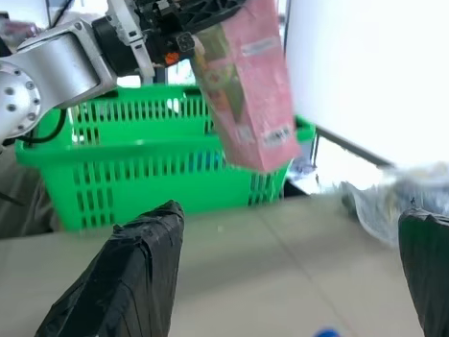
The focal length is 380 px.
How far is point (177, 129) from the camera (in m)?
0.81
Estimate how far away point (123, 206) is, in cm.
53.5
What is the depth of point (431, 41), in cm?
89.2
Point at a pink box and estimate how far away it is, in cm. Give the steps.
Location: (238, 61)
Opposite edges: (193, 71), (283, 53)
Apparent size = sqrt((283 - 193)^2 + (71 - 53)^2) = 92 px
Actual size ≈ 7.9 cm
Distance from the camera = focal length * actual size / apparent size = 380 * 7.9 / 92 = 32.6 cm
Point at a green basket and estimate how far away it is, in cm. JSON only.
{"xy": [107, 171], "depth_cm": 49.3}
